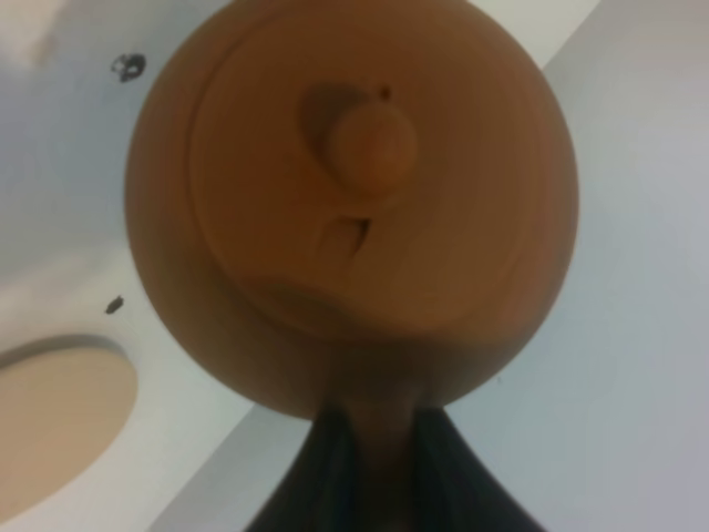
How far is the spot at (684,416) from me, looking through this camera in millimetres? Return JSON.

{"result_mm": 401}

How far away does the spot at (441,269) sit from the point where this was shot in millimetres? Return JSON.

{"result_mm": 108}

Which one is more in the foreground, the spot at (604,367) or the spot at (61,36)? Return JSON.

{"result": "spot at (61,36)"}

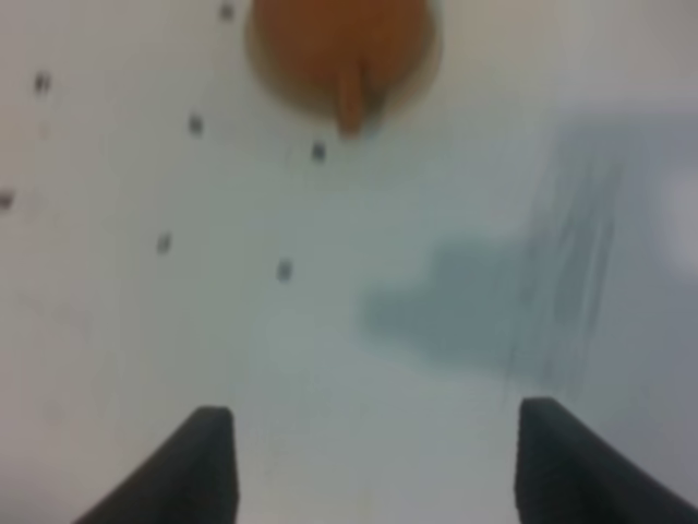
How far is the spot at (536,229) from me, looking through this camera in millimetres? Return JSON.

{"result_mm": 359}

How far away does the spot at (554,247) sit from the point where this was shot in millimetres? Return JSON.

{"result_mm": 357}

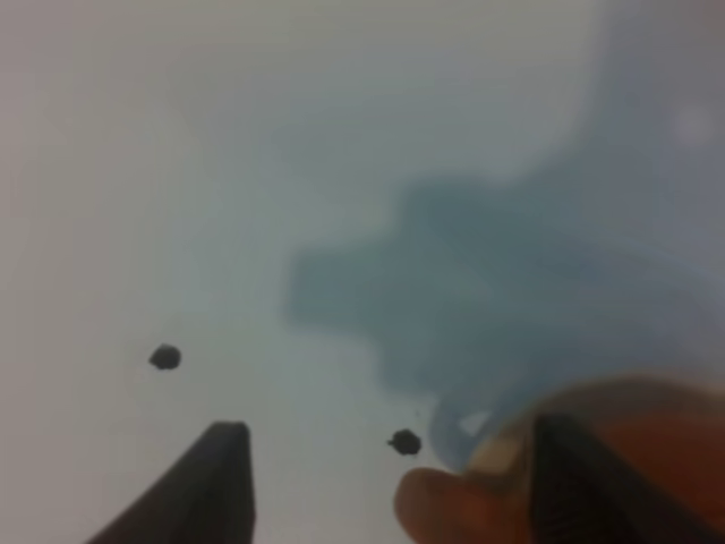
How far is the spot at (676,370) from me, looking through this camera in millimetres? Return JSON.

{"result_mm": 201}

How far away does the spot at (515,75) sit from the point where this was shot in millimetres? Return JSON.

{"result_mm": 212}

